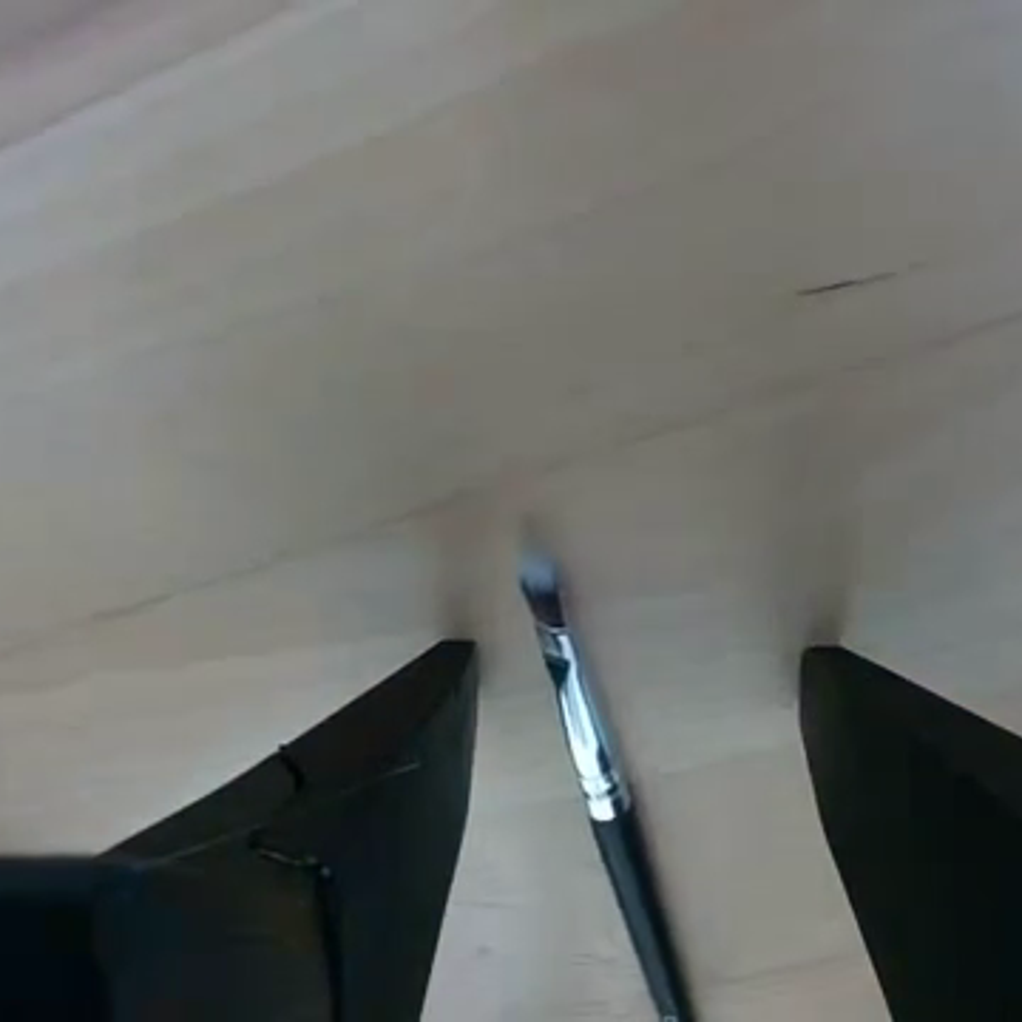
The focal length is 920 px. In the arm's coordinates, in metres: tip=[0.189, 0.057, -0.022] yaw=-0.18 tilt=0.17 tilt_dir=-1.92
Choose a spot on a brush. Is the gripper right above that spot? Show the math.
Brush: pixel (589, 767)
Where the gripper would land: (638, 680)
Gap right in the picture ≈ -0.005 m
Gap up in the picture ≈ -0.004 m
Picture right, in the arm's axes = (cos(yaw), sin(yaw)) = (cos(-0.18), sin(-0.18)) = (0.984, -0.179)
Picture up, in the arm's axes = (-sin(yaw), cos(yaw)) = (0.179, 0.984)
Move = gap right × picture right + gap up × picture up = -0.005 × (0.984, -0.179) + (-0.004) × (0.179, 0.984) = (-0.006, -0.003) m
Goal = tip + move = (0.189, 0.057) + (-0.006, -0.003) = (0.183, 0.054) m
Distance to move = √((-0.006)² + (-0.003)²) = 0.007 m
Lined up (within 0.02 m)? 0.007 < 0.02, so yes
